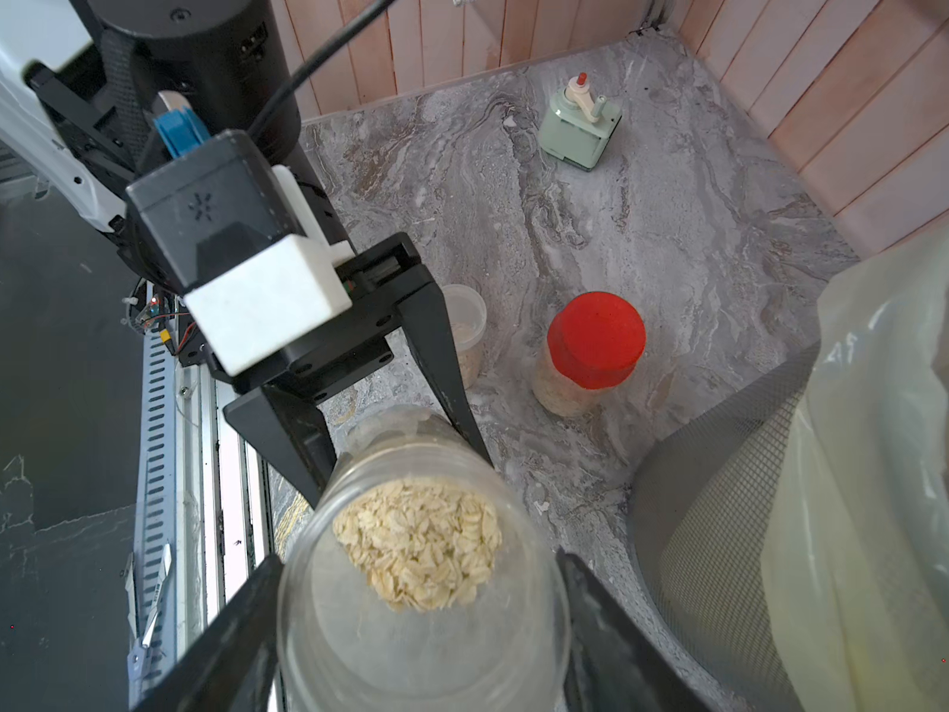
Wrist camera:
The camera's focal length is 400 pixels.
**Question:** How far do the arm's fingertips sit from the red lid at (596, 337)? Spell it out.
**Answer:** Two hundred fifty-six millimetres.

